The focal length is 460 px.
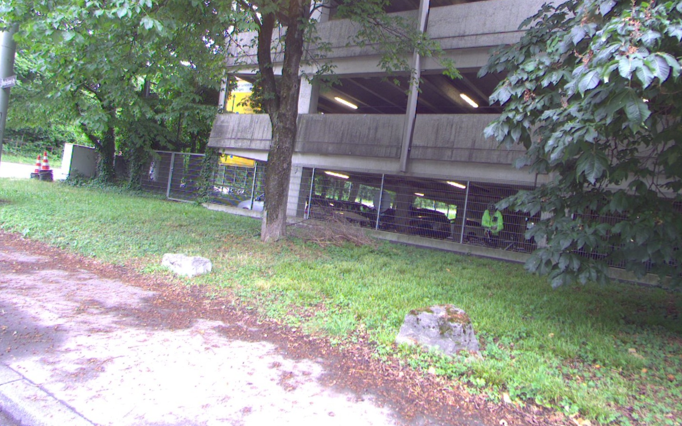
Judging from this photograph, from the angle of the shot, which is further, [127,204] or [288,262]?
[127,204]

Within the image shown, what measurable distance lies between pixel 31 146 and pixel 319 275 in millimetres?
40618

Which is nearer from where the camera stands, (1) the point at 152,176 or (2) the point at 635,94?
(2) the point at 635,94

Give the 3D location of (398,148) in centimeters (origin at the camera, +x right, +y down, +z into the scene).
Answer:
(159, -171, 1263)

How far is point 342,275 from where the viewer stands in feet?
22.6

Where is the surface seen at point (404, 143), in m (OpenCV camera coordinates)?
(1.72, -1.81, 12.34)

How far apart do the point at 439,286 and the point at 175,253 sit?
432cm

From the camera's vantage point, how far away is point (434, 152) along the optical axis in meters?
12.0

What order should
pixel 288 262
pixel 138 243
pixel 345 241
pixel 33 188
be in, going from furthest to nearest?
pixel 33 188 → pixel 345 241 → pixel 138 243 → pixel 288 262

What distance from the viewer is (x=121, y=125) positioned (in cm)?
1762

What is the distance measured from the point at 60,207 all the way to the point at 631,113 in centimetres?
1247

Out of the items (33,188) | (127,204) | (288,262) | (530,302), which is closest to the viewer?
(530,302)

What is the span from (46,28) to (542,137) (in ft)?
18.9

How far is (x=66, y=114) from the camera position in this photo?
14872 mm

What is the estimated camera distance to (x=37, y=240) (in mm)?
8031

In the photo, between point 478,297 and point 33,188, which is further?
point 33,188

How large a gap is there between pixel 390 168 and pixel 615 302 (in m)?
7.34

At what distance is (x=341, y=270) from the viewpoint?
704 cm

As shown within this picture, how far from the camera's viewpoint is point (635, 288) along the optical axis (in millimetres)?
8603

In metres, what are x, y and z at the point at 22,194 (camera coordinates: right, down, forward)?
(-9.03, -0.53, 13.77)

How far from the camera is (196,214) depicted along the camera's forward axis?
541 inches

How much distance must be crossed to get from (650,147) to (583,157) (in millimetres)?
2185

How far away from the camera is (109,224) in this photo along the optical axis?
34.0 ft
